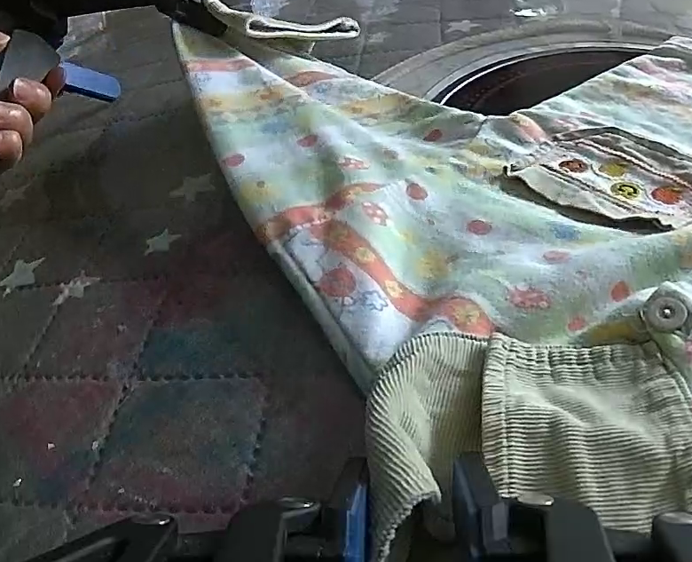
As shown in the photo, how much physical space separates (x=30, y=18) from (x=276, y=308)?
201 millimetres

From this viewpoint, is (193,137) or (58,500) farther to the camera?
(193,137)

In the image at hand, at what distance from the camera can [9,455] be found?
20.6cm

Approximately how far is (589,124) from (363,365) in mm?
189

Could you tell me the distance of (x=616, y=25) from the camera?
42.2cm

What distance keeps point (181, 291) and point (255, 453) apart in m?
0.088

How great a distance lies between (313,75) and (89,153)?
0.144 metres

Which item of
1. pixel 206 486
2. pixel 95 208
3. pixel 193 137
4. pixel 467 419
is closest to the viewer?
pixel 467 419

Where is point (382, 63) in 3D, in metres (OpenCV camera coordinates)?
(0.022, -0.140, 0.408)

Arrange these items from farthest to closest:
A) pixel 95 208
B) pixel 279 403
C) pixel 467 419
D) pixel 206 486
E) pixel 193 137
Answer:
pixel 193 137
pixel 95 208
pixel 279 403
pixel 206 486
pixel 467 419

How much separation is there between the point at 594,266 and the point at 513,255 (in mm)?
30

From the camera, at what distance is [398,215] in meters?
0.253

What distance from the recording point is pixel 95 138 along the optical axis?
39.0cm

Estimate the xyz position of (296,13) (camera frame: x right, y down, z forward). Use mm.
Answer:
(-44, -222, 518)

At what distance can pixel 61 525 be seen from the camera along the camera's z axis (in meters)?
0.181

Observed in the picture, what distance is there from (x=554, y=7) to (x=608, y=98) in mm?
169

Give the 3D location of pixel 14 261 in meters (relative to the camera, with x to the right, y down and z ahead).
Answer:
(-0.165, -0.011, 0.299)

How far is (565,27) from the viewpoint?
425 millimetres

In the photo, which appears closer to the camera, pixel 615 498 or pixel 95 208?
pixel 615 498

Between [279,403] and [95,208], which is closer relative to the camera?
[279,403]

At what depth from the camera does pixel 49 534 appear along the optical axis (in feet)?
0.588

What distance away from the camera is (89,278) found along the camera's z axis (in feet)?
0.907

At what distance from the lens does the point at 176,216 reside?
30.2 centimetres
